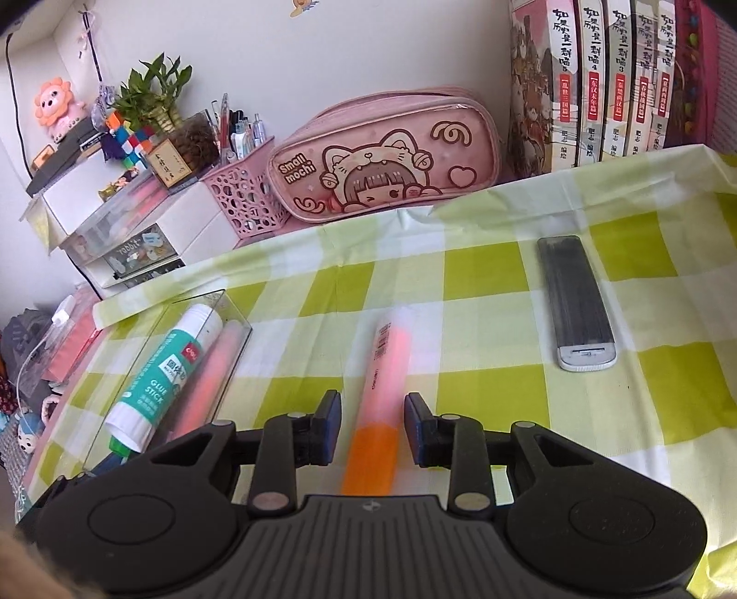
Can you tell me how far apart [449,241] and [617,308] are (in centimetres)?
13.7

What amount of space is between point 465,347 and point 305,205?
23.8cm

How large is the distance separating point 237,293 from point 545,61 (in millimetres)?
327

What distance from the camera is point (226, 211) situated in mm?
390

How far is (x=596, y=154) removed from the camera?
0.548ft

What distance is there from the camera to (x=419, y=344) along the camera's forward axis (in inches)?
7.95

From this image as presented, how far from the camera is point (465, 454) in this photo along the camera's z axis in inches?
2.91

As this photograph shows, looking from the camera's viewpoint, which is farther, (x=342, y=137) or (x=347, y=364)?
(x=342, y=137)

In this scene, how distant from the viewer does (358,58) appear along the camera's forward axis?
288 millimetres

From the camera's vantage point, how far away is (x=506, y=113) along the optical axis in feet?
0.990

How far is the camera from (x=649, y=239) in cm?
17.6

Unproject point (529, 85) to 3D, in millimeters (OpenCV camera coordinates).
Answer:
(122, -180, 196)

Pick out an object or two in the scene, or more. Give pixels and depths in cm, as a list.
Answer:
- green check cloth (483, 285): 21.6 cm

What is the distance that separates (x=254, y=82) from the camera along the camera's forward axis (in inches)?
12.57

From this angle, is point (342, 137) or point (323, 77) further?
point (323, 77)

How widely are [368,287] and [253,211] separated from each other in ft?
0.725

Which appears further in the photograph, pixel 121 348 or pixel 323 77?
pixel 121 348

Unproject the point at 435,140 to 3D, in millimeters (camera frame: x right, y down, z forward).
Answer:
(56, -156, 267)
